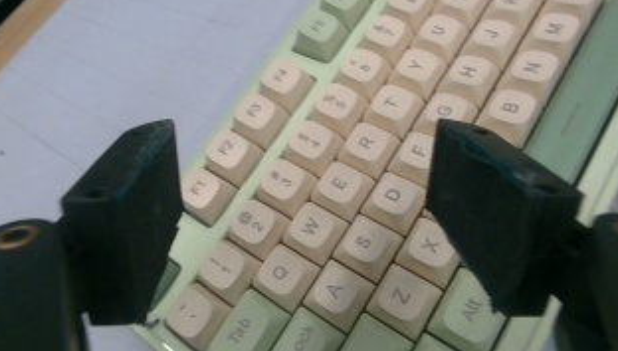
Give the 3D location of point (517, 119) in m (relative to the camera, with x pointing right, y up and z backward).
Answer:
(0.070, 0.019, -0.149)

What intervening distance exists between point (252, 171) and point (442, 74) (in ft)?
0.273

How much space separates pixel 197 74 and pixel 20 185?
126mm

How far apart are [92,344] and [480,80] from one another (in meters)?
0.196

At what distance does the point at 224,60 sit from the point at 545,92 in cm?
16.6

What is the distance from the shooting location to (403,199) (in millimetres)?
147

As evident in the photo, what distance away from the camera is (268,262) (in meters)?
0.148

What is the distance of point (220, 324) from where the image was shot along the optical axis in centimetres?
14.5

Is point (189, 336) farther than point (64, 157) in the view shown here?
No

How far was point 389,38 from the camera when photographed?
17.6 centimetres

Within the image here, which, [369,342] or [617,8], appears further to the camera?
[617,8]

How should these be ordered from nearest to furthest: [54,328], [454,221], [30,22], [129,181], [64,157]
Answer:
[54,328] < [129,181] < [454,221] < [64,157] < [30,22]

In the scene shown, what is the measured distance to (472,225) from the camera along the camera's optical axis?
0.094 m

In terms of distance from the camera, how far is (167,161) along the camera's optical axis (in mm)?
95

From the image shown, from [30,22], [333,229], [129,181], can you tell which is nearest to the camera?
[129,181]

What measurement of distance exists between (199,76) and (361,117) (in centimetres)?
12.1

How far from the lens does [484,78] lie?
0.527 ft

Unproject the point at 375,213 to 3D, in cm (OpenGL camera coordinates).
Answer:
(2.3, -1.3, -14.9)

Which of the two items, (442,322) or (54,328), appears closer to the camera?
(54,328)

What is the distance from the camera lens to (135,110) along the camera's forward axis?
250mm

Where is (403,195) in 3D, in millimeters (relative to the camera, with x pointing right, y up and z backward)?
(32, -7, -148)

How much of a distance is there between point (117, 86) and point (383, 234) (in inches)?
8.02

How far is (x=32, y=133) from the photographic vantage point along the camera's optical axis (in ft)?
0.877
